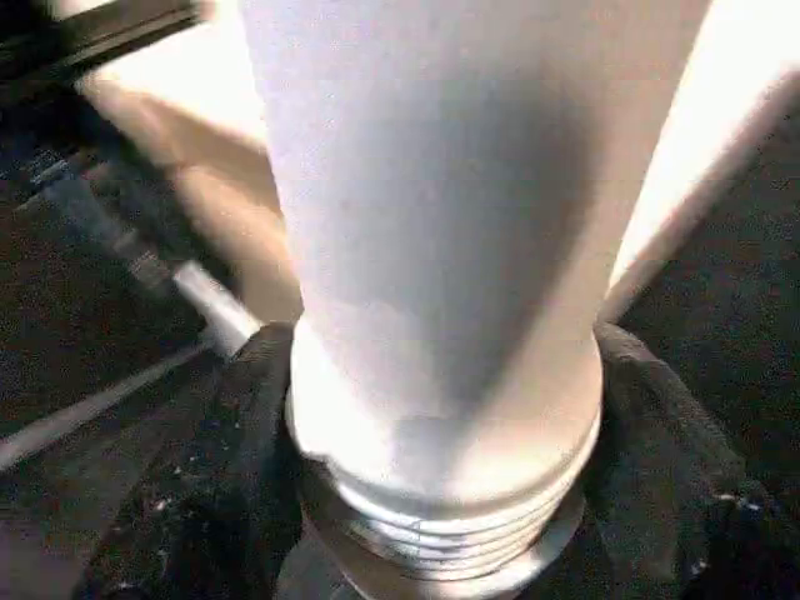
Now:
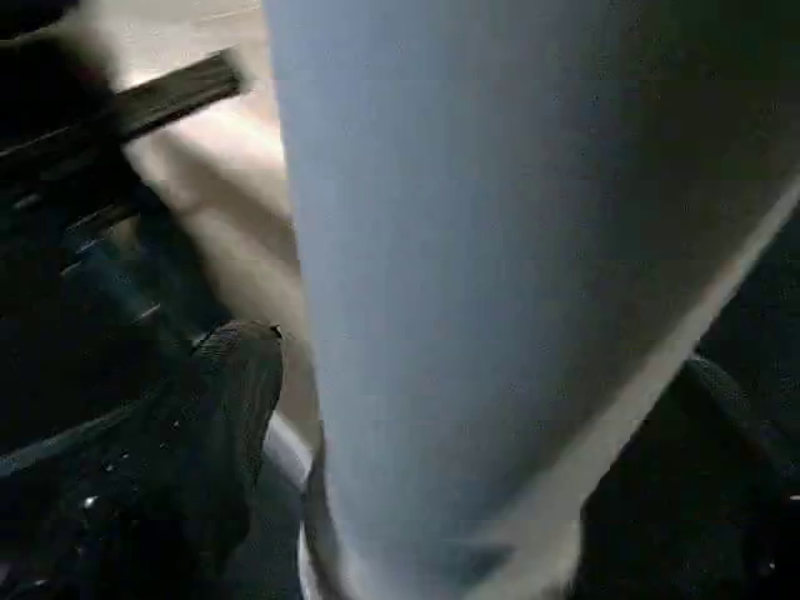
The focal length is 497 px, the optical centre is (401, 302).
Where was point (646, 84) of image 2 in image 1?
out of view
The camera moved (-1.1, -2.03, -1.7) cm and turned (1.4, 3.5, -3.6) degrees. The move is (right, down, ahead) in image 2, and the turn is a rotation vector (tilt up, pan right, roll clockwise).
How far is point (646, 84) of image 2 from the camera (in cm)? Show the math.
Same point in image 1: out of view, so can't triangulate
Depth by eye ~ 3.8 cm
